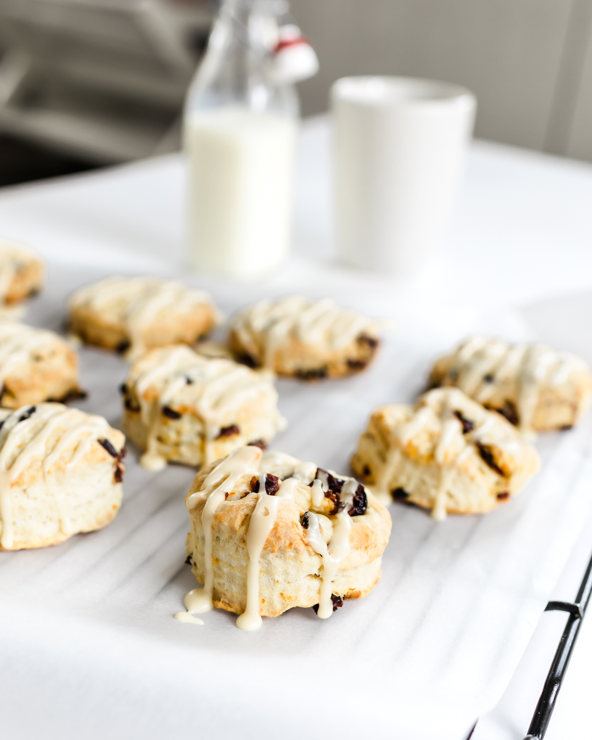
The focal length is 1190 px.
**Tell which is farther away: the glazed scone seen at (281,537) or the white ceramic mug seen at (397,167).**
the white ceramic mug

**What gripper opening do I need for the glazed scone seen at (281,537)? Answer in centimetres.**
around 6.4 centimetres

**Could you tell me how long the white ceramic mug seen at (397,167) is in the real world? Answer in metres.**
around 0.100 metres

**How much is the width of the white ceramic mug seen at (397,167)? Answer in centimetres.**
around 6.5 centimetres

